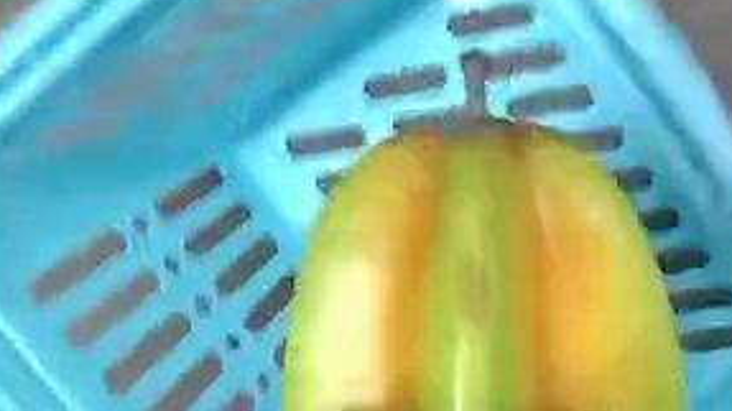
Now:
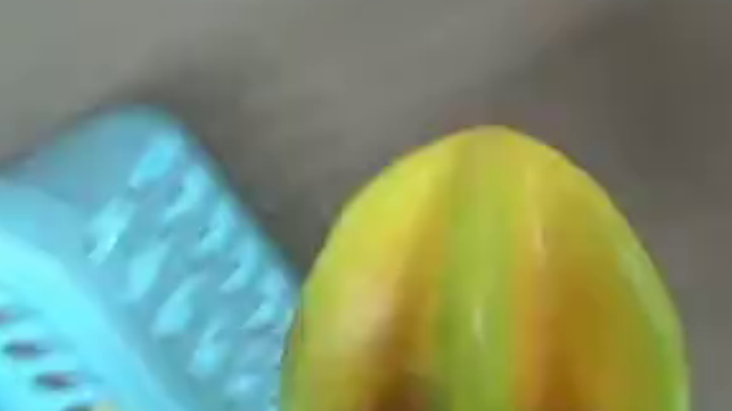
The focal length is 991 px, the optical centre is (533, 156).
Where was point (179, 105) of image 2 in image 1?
out of view
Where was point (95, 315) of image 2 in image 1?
out of view
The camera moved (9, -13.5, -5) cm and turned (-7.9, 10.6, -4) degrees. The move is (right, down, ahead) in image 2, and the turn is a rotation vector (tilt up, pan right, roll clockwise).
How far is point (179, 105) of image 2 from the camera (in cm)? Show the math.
Same point in image 1: out of view, so can't triangulate
Depth by eye ~ 43.7 cm
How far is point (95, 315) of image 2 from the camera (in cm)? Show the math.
Same point in image 1: out of view, so can't triangulate
Depth by eye ~ 27.1 cm
